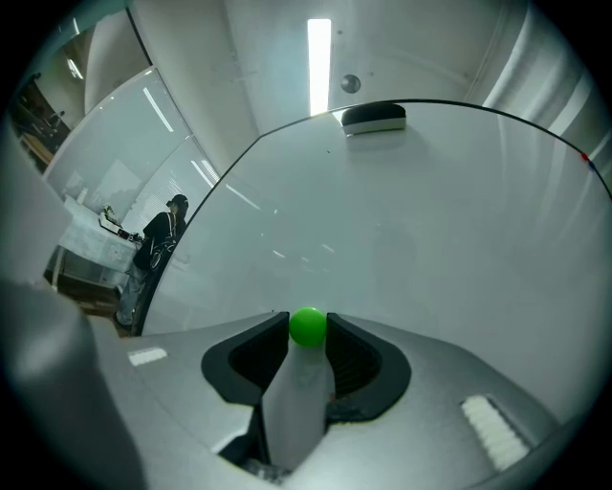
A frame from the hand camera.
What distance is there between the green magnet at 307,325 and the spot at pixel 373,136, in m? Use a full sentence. The real-world distance between the green magnet at 307,325 and the spot at pixel 373,136 is approximately 0.280 metres.
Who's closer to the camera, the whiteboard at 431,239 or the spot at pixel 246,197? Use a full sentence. Comparing how far the whiteboard at 431,239 and the spot at pixel 246,197 are from the camera, the nearer is the whiteboard at 431,239.
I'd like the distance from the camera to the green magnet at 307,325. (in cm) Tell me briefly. The depth of the green magnet at 307,325 is 10.0 centimetres.
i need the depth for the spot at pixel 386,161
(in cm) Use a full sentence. The camera is separated from the spot at pixel 386,161 by 15.9 centimetres.
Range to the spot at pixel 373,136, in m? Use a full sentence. In camera coordinates, the spot at pixel 373,136 has a depth of 0.197 metres.
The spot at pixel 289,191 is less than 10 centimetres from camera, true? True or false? False.
